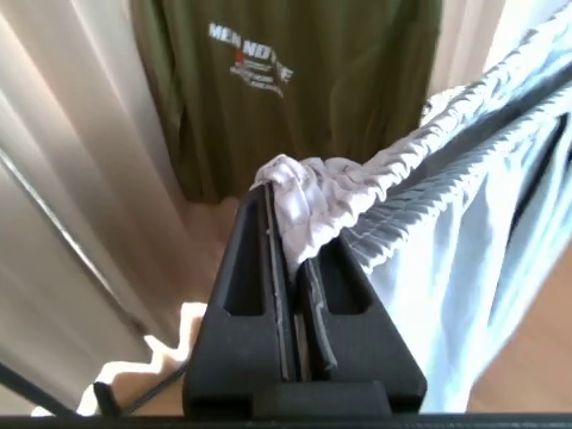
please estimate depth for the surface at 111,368 1055 millimeters
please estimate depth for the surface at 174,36 537 millimeters
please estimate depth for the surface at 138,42 573 millimeters
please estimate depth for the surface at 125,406 995 millimeters
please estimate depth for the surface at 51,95 568 millimeters
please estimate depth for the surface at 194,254 943 millimeters
